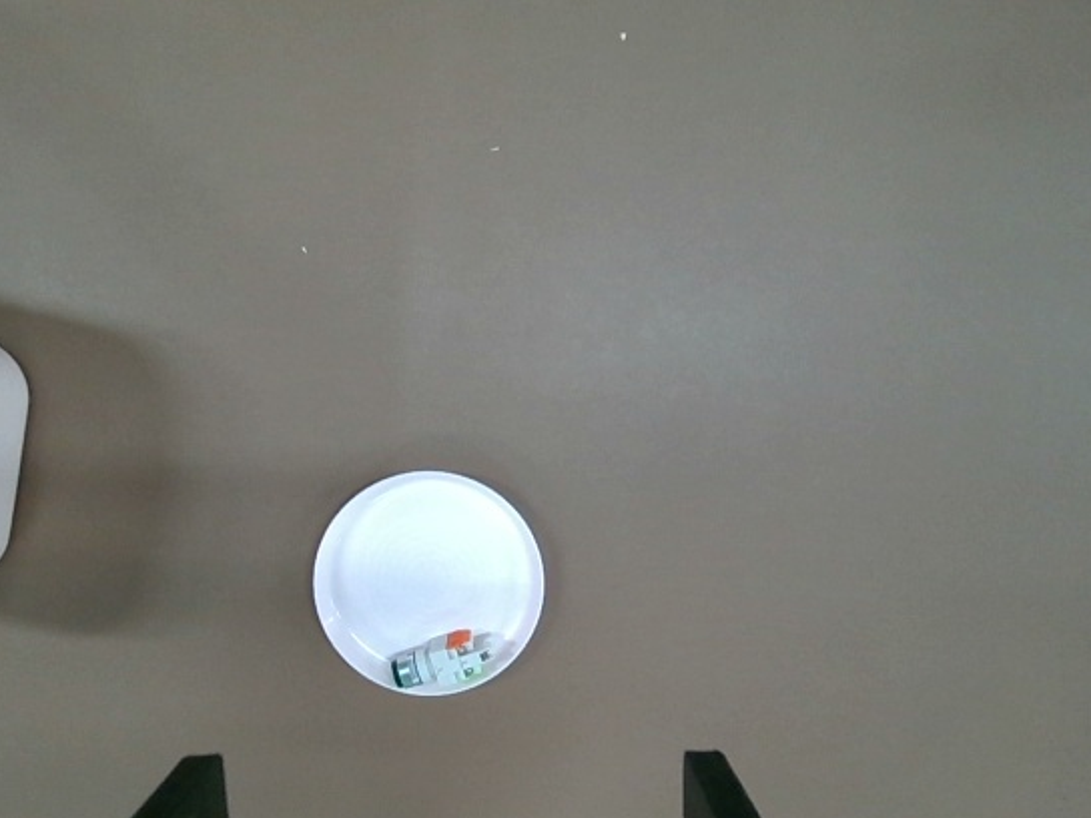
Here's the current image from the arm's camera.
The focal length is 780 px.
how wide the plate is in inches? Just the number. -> 7.2
